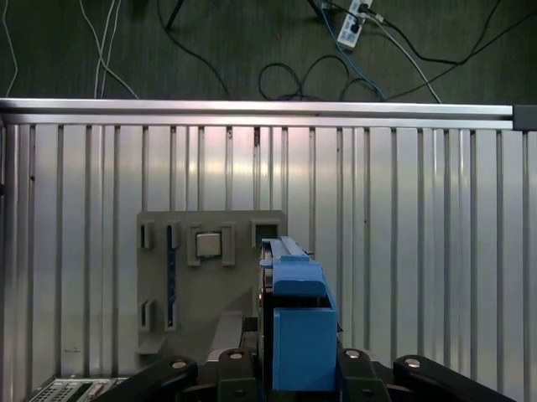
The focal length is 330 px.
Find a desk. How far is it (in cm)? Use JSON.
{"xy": [419, 251], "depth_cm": 48.4}
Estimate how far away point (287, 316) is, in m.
0.11
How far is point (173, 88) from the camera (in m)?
1.32
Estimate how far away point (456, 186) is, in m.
0.49
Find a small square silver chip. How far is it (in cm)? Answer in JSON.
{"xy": [210, 244], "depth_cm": 45.5}
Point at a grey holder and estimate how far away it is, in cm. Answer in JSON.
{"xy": [210, 285], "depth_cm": 46.5}
